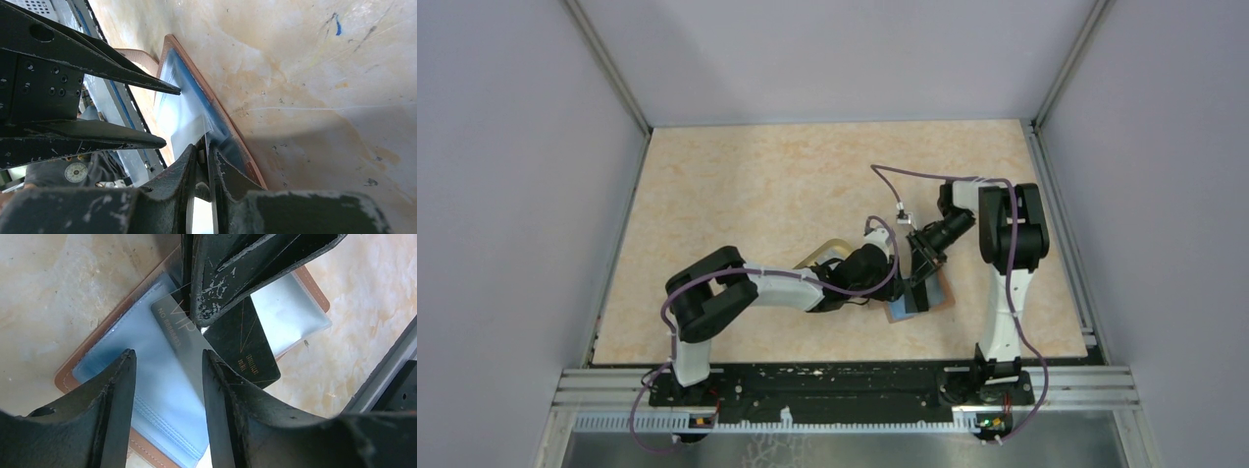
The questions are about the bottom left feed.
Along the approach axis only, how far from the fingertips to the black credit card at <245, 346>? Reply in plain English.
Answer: In the pointing direction, the distance still to close between the jaws and the black credit card at <245, 346> is 0.017m.
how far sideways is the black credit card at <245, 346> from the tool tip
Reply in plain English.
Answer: In the left-right direction, the black credit card at <245, 346> is displaced from the claw by 0.045m right.
